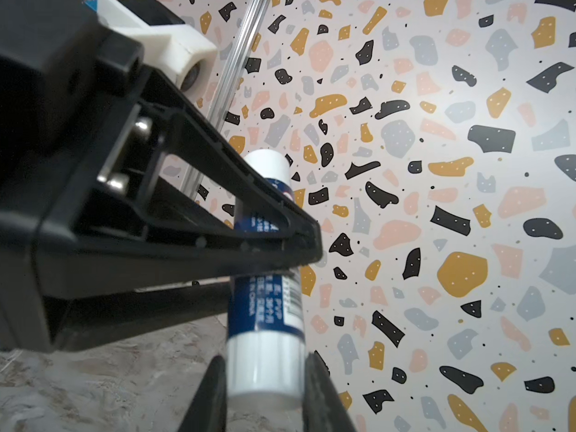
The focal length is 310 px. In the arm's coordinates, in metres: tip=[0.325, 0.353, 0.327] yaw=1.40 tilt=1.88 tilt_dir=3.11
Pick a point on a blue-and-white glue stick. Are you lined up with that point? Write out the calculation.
Blue-and-white glue stick: pixel (263, 317)
Where the gripper would land if lowered vertically: (261, 370)
Offset right in the picture ≈ -0.006 m
Offset up in the picture ≈ -0.001 m
Picture right, in the arm's axes = (cos(yaw), sin(yaw)) = (cos(1.40), sin(1.40)) = (0.170, 0.985)
Picture up, in the arm's axes = (-sin(yaw), cos(yaw)) = (-0.985, 0.170)
Move = offset right × picture right + offset up × picture up = -0.006 × (0.170, 0.985) + (-0.001) × (-0.985, 0.170) = (0.000, -0.006) m
Target = tip + move = (0.325, 0.353) + (0.000, -0.006) = (0.325, 0.347) m
Length of the move = √(0.000² + (-0.006)²) = 0.006 m
Lined up (within 0.02 m)? 0.006 < 0.02, so yes
